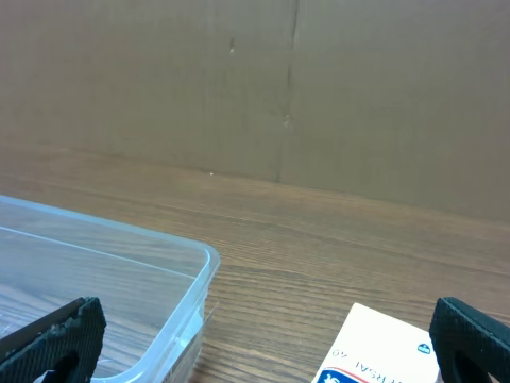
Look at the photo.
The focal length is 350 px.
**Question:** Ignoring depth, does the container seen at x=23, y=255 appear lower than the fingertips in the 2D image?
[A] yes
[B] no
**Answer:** B

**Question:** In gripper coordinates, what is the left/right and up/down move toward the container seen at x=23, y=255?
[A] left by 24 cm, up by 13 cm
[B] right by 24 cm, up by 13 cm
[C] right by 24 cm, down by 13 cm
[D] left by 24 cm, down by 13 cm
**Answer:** D

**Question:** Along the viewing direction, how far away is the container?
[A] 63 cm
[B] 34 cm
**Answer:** B

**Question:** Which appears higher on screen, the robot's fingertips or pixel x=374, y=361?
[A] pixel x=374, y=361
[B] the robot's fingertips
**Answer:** B

